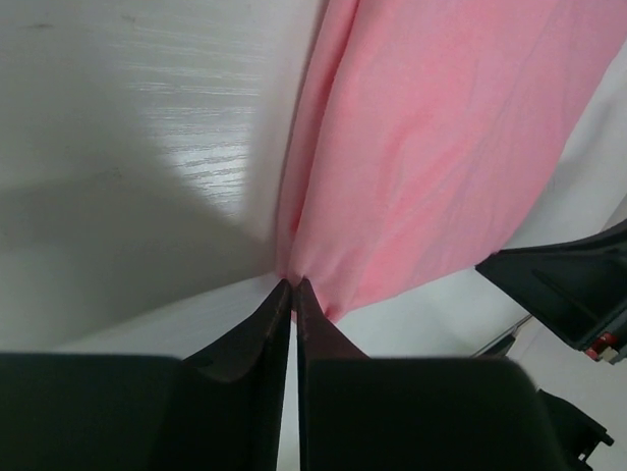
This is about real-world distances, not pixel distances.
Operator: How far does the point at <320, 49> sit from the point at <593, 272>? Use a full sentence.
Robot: The distance separating the point at <593, 272> and the point at <320, 49> is roughly 24.3 cm.
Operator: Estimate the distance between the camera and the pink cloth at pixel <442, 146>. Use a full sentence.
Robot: The pink cloth at pixel <442, 146> is at a depth of 17.0 cm.
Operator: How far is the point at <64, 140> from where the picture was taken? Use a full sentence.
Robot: Looking through the camera, the point at <64, 140> is about 8.6 cm away.
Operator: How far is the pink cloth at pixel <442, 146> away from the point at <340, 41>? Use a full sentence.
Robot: The 3D distance between the pink cloth at pixel <442, 146> and the point at <340, 41> comes to 7.5 cm.
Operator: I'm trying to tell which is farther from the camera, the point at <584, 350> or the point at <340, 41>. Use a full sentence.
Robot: Of the point at <584, 350> and the point at <340, 41>, the more distant from the viewpoint is the point at <584, 350>.
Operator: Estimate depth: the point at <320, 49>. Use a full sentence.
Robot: The distance between the lens and the point at <320, 49> is 11.4 cm.
